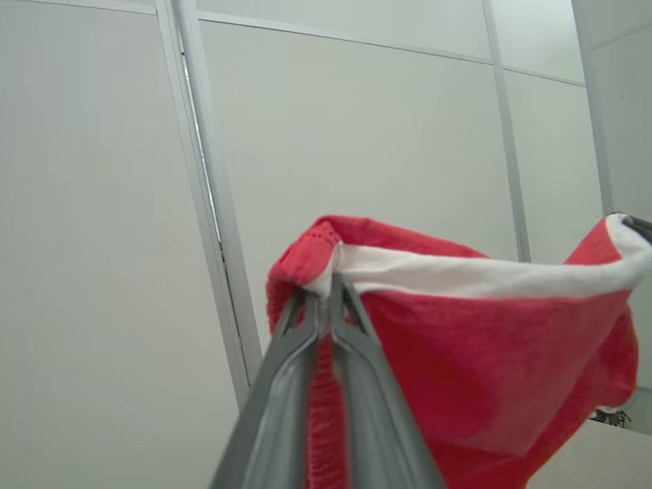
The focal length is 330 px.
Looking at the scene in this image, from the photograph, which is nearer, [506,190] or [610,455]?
[610,455]

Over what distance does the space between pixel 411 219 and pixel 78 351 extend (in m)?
0.783

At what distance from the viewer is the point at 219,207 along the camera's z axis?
64.4 cm

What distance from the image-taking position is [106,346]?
53.5 centimetres

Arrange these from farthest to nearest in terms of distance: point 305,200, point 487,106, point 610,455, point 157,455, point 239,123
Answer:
point 487,106, point 305,200, point 239,123, point 157,455, point 610,455

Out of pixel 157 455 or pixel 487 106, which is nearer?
pixel 157 455

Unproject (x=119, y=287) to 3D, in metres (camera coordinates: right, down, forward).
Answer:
(-0.341, 0.071, 0.552)

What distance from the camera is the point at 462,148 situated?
41.63 inches

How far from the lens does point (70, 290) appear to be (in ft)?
1.689

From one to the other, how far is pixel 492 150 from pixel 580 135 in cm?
38.6

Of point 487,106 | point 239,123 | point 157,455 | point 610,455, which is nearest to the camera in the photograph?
point 610,455

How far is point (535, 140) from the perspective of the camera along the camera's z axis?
111.9 cm

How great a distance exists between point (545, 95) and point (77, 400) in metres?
1.514

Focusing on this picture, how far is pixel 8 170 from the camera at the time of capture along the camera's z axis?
0.480m

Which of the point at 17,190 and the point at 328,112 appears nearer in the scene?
the point at 17,190

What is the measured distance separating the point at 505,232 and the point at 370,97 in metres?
0.661

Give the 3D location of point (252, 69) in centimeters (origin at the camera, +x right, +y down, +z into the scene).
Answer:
(-14.8, -35.1, 68.8)

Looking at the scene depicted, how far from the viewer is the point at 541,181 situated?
3.666 feet

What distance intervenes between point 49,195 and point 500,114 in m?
1.255

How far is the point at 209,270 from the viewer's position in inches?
24.96

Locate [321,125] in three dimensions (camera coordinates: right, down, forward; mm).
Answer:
(-8, -269, 775)

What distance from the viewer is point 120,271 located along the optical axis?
0.555m

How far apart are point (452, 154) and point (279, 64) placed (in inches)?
23.02
